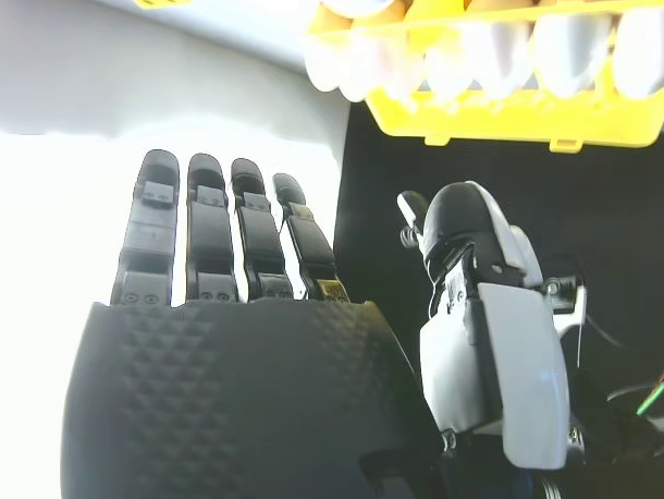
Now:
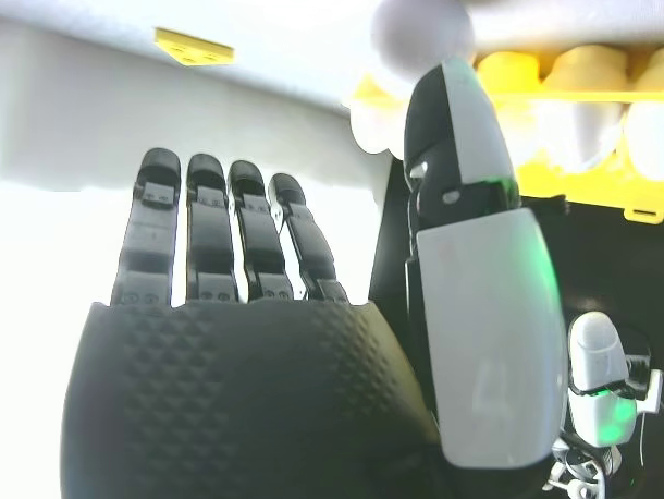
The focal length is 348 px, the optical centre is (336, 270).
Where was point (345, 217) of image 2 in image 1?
[305, 172]
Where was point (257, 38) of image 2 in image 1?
out of view
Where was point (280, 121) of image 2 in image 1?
[237, 75]
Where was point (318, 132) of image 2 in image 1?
[275, 87]
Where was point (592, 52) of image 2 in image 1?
out of view
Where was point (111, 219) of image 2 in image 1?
[73, 164]
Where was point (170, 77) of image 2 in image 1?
[125, 24]
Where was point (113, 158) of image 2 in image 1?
[72, 103]
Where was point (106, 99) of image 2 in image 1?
[61, 42]
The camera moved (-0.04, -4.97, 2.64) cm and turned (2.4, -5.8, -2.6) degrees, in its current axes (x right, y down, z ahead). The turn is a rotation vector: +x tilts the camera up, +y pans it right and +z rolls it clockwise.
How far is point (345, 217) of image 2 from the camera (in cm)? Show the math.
Same point in image 1: (305, 172)
Lens distortion: small
Corrected for the turn = (305, 172) rotated by (-2.4, 5.8, 2.6) degrees = (345, 187)
Shift in y = 187 - 217 = -30 px
Pixels from centre = 187 - 270 = -83 px
Depth = (focal length * move down - pixels from centre * move ahead) / shift = (348 * (-4.97) - (-83) * 2.64) / (-30) = (-1729.56 - (-219.12)) / (-30) = -1510.44 / (-30) = 50.3 cm
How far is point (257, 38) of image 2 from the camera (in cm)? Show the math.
Same point in image 1: out of view, so can't triangulate
Estimated depth: about 22.3 cm
